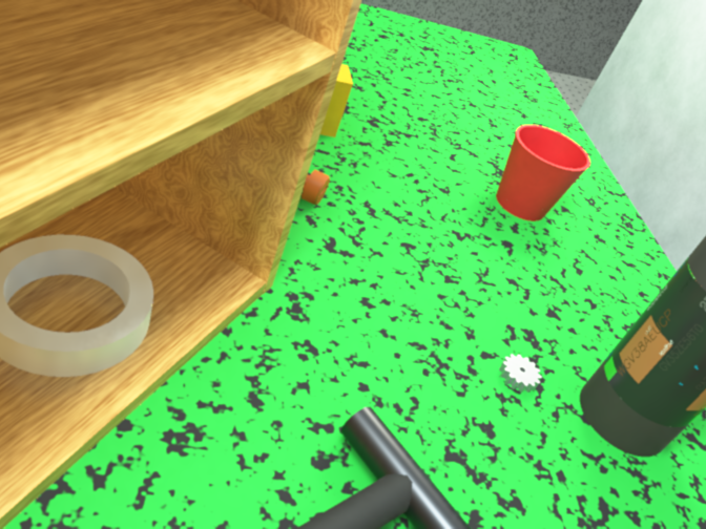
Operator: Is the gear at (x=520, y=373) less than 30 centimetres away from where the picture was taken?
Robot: No
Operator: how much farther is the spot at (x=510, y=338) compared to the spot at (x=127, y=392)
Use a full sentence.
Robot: The range offset of the spot at (x=510, y=338) beyond the spot at (x=127, y=392) is 17.1 centimetres.
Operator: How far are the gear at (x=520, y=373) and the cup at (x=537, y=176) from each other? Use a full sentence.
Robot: The gear at (x=520, y=373) and the cup at (x=537, y=176) sit about 24.3 centimetres from each other.
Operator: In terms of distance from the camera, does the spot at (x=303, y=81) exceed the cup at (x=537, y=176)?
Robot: No
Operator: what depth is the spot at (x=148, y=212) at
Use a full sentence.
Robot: In camera coordinates, the spot at (x=148, y=212) has a depth of 55.9 centimetres.
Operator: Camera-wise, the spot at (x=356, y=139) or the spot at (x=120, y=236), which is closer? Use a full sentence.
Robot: Between the spot at (x=356, y=139) and the spot at (x=120, y=236), the one closer to the camera is the spot at (x=120, y=236).
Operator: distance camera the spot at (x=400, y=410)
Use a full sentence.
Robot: The distance from the camera to the spot at (x=400, y=410) is 50.1 centimetres.
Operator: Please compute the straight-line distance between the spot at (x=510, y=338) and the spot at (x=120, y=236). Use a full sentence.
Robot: The vector from the spot at (x=510, y=338) to the spot at (x=120, y=236) has a length of 33.4 centimetres.
